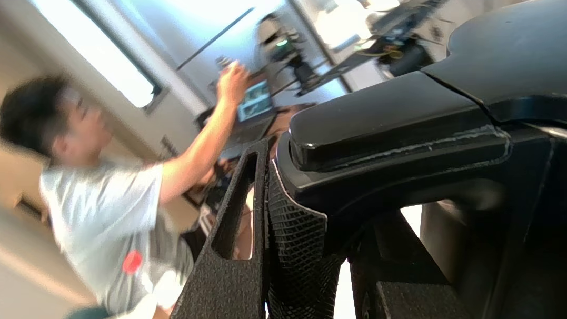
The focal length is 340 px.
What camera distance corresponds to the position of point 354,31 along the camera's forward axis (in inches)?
56.20

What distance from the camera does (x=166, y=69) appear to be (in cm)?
175.4

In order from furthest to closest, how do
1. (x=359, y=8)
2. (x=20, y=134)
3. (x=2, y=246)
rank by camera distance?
(x=2, y=246) → (x=359, y=8) → (x=20, y=134)

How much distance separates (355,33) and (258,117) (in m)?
0.52

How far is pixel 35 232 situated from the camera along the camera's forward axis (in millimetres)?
2026

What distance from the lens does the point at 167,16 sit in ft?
5.04

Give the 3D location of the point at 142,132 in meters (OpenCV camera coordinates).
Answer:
(-1.576, -0.303, 3.793)

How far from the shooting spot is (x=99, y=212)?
915mm

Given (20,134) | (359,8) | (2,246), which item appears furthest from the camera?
(2,246)

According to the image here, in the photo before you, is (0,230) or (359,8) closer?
(359,8)

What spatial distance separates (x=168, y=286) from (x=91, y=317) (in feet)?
2.40

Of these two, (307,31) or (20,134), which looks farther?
(307,31)

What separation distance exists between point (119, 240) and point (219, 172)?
0.40 m

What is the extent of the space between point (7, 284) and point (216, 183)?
1.47m

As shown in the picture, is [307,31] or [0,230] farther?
[0,230]

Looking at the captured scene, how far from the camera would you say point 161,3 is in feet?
4.92

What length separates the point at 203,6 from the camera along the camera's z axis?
147.5 centimetres

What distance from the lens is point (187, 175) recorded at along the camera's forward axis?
0.98 metres

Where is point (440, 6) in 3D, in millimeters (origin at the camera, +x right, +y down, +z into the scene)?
(530, -517, 1184)

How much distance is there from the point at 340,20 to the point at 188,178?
3.123 feet

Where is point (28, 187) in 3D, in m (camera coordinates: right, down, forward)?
(-1.630, 0.180, 2.117)

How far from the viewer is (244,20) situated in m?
1.48

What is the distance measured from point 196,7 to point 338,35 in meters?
0.62
